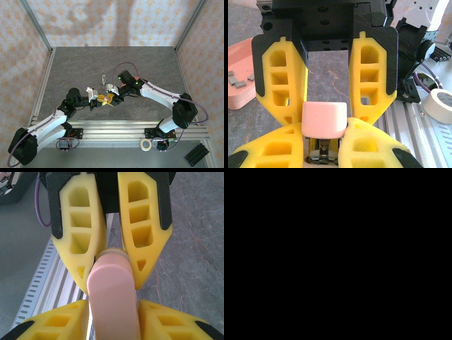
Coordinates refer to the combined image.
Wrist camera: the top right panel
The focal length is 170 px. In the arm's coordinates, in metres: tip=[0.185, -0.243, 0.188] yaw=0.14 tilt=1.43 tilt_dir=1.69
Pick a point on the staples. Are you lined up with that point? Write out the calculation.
Staples: pixel (229, 80)
Where the gripper would land if it went straight down: (324, 129)
Offset right in the picture ≈ -0.173 m
Offset up in the picture ≈ 0.213 m
Picture right, in the arm's axes = (cos(yaw), sin(yaw)) = (cos(0.14), sin(0.14)) = (0.990, 0.140)
Picture up, in the arm's axes = (-sin(yaw), cos(yaw)) = (-0.140, 0.990)
Move = offset right × picture right + offset up × picture up = -0.173 × (0.990, 0.140) + 0.213 × (-0.140, 0.990) = (-0.201, 0.187) m
New position = tip + move = (0.185, -0.243) + (-0.201, 0.187) = (-0.016, -0.056) m
Distance to move = √((-0.201)² + 0.187²) = 0.275 m
Lined up (within 0.02 m)? 0.275 ≥ 0.02, so no
